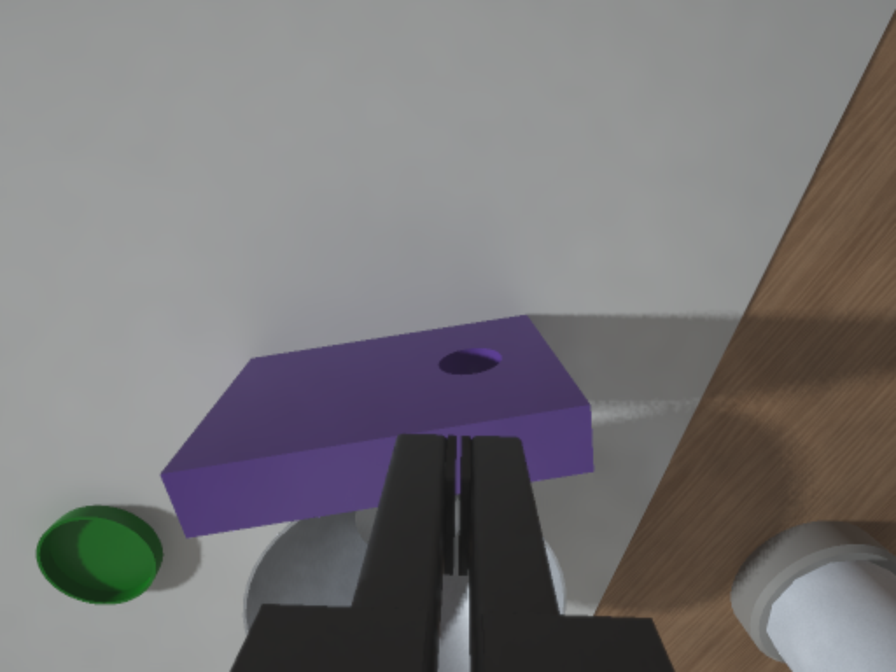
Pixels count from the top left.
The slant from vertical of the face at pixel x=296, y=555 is 32 deg.
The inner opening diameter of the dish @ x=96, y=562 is 5.2 centimeters.
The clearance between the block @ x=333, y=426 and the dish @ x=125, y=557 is 9.2 centimeters.
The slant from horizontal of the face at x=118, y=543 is 0 deg.
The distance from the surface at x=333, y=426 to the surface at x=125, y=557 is 18.4 centimeters.
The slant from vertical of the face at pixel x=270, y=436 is 0 deg.
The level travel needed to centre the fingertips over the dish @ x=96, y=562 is 20.6 centimeters.
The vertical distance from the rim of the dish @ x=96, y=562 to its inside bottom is 0.7 centimeters.
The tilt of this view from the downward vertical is 20 deg.
